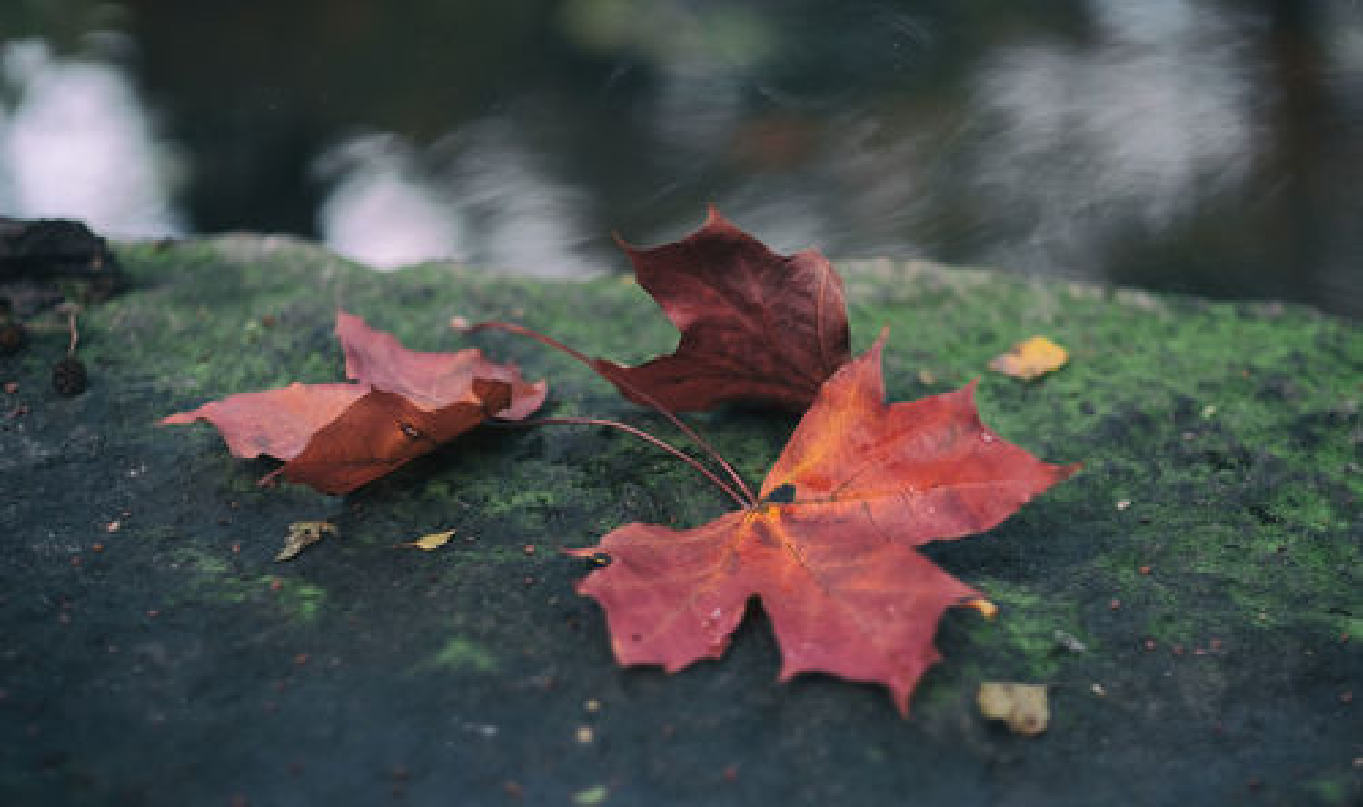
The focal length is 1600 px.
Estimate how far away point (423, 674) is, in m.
0.31
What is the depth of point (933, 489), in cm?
32.8
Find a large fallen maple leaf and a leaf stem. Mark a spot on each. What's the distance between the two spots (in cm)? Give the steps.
Large fallen maple leaf: at (830, 541), depth ≈ 32.7 cm
Leaf stem: at (628, 388), depth ≈ 38.6 cm
Difference in the image plane ≈ 5.4 cm
Depth difference = 38.6 - 32.7 = 5.9 cm
Total distance = √(difference in the image plane² + depth difference²) = √(5.4² + 5.9²) = 8.0 cm
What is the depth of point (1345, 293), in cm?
54.0
